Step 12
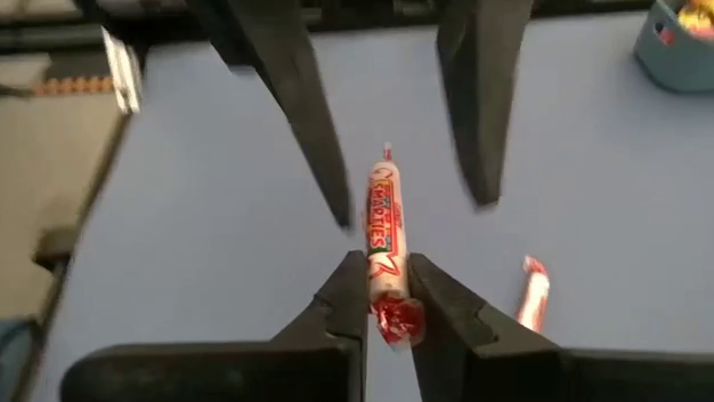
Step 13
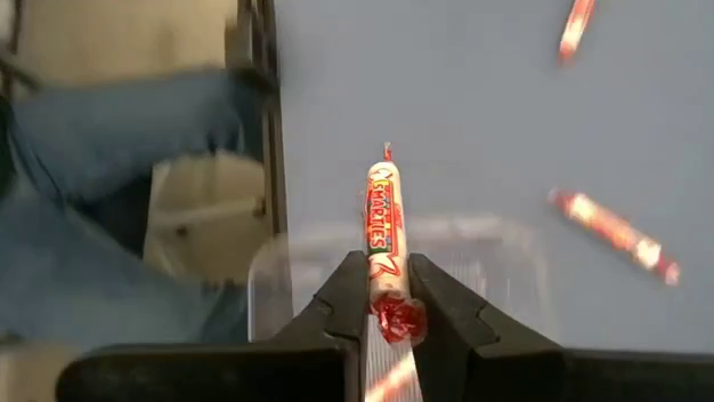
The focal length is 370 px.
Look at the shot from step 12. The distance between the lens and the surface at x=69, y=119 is 156.1 cm.
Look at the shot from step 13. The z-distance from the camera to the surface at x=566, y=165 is 27.0 cm.
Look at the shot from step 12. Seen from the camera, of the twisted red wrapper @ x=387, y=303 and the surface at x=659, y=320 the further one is the surface at x=659, y=320.
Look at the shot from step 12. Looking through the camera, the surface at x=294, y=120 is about 9.8 cm away.
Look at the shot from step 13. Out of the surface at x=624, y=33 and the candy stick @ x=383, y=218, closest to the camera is the candy stick @ x=383, y=218.
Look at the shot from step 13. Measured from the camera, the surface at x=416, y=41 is 31.6 cm away.
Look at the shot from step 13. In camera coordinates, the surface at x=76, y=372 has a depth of 3.5 cm.
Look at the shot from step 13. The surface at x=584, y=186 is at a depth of 26.5 cm.
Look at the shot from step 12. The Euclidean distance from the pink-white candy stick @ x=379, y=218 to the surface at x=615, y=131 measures 33.4 cm.
